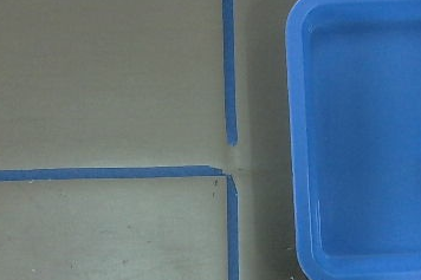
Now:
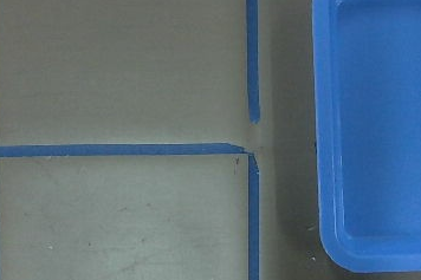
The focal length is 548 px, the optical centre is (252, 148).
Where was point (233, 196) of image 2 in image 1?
[212, 218]
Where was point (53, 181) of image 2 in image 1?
[36, 205]
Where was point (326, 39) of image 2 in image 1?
[300, 64]
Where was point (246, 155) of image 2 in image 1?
[225, 177]
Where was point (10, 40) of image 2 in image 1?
out of view
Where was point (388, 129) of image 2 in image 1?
[362, 150]
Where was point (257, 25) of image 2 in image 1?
[234, 51]
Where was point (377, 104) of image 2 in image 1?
[352, 126]
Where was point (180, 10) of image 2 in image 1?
[159, 36]
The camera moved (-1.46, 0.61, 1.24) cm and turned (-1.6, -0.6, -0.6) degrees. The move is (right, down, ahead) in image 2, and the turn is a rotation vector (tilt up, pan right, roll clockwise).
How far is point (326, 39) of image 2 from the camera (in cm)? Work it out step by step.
In image 1: (300, 64)
Lens distortion: small
With the camera's turn undone = (300, 64) rotated by (1.6, 0.6, 0.6) degrees = (307, 49)
Shift in x = 307 - 326 = -19 px
Pixels from centre = 307 - 252 = 55 px
Depth = (focal length · move right - pixels from centre · move ahead) / shift = (548 · (-1.46) - 55 · 1.24) / (-19) = (-800.08 - 68.2) / (-19) = -868.28 / (-19) = 45.7 cm
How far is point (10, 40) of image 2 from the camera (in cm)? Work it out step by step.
In image 1: out of view, so can't triangulate
Depth ≈ 49.8 cm
